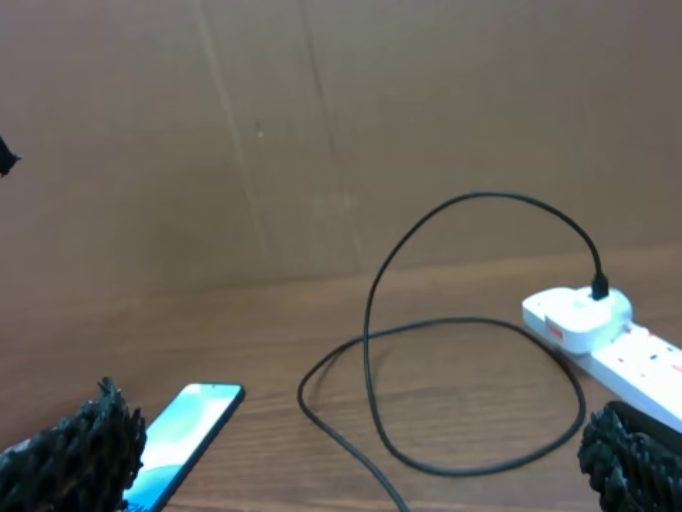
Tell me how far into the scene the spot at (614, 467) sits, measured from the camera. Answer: 3 inches.
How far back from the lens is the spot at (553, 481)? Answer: 12 inches.
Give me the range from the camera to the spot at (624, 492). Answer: 3 inches.
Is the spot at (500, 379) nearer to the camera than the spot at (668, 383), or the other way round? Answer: The spot at (668, 383).
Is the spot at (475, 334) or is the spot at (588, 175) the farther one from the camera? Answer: The spot at (588, 175).
